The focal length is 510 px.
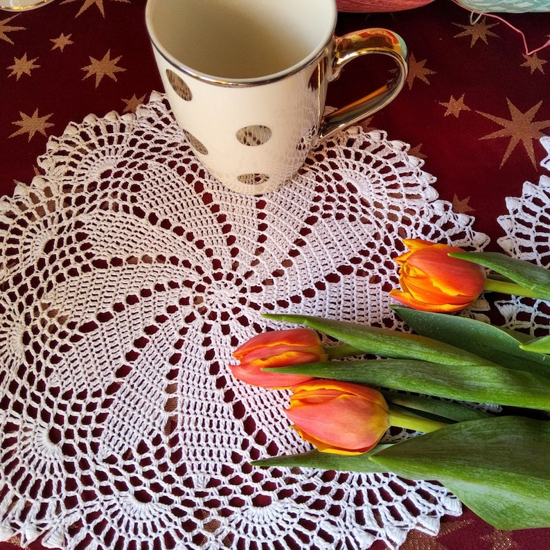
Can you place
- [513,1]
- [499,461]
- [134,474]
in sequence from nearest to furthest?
[499,461]
[134,474]
[513,1]

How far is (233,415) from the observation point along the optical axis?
0.36 meters

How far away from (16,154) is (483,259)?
0.38 m

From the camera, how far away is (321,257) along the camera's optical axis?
40 cm

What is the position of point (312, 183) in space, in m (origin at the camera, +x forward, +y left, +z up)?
(0.43, -0.03, 0.08)

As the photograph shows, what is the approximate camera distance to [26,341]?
37cm

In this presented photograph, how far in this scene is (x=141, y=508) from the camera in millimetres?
333

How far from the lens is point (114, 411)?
356mm

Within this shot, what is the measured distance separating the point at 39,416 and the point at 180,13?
0.30 m

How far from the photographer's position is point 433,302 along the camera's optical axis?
33cm

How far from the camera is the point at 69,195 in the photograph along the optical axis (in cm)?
42

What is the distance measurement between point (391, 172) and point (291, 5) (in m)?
0.15

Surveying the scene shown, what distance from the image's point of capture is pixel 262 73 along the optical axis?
44cm

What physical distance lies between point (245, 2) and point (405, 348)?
28cm

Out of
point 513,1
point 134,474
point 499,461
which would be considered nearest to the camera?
point 499,461

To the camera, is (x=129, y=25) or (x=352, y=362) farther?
(x=129, y=25)

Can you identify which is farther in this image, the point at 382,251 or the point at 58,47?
the point at 58,47

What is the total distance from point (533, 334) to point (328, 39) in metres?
0.25

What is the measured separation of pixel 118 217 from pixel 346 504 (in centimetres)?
27

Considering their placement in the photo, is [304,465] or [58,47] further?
[58,47]

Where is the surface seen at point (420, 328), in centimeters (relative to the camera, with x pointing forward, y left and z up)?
(35, -10, -4)

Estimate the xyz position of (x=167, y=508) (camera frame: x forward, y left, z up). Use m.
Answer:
(0.33, 0.07, -0.15)

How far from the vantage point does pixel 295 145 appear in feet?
1.24
